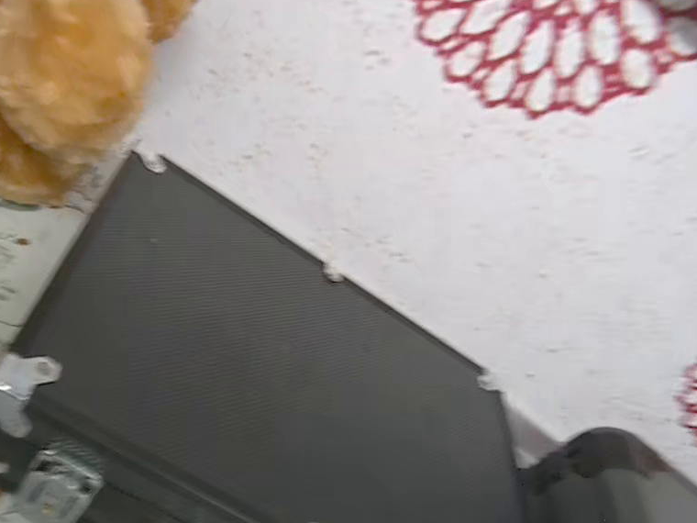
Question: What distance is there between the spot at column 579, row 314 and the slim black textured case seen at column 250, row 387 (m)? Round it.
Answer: 0.33

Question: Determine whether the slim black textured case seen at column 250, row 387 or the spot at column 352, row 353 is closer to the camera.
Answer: slim black textured case seen at column 250, row 387

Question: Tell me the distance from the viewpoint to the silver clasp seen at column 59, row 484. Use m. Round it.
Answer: 0.22

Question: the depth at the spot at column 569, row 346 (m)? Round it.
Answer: 0.54

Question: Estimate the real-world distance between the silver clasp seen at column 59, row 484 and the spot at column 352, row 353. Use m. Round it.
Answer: 0.18

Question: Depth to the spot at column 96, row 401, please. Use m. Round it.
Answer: 0.23

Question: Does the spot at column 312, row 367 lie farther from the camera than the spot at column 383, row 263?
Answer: No.

